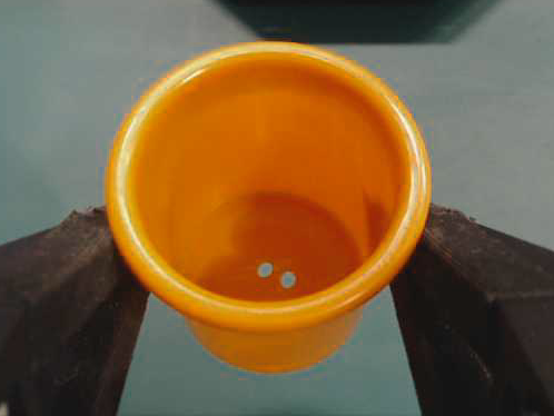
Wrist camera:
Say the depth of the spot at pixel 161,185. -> It's about 13.8 cm away.
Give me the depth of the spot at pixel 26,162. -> The depth is 22.0 cm.
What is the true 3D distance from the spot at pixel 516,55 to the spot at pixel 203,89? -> Around 14.2 cm.
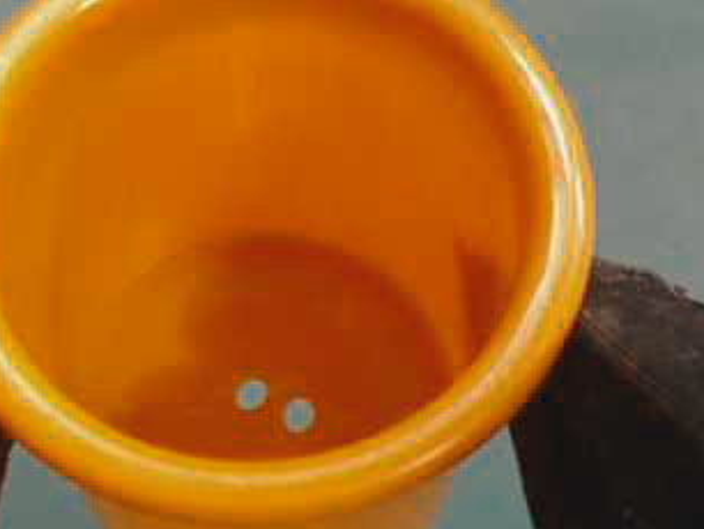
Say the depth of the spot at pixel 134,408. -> It's about 15.9 cm away.
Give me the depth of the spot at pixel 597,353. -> The depth is 11.2 cm.
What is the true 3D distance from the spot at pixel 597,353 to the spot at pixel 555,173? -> Around 1.7 cm.
